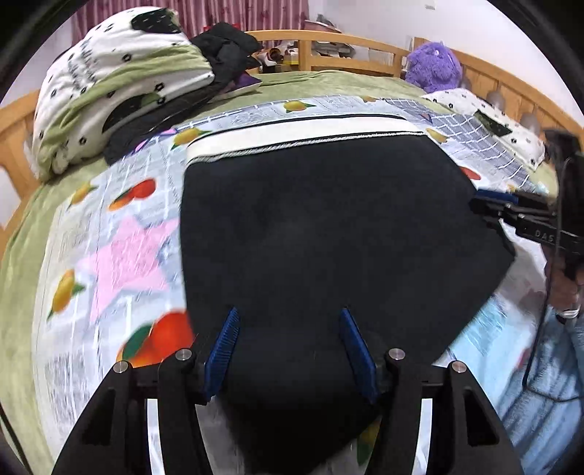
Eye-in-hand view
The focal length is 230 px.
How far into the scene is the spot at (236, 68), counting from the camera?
494 mm
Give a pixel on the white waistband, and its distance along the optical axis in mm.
(299, 137), 211 mm
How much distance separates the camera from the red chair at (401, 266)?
no red chair in this image
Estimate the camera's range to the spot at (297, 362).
114 mm
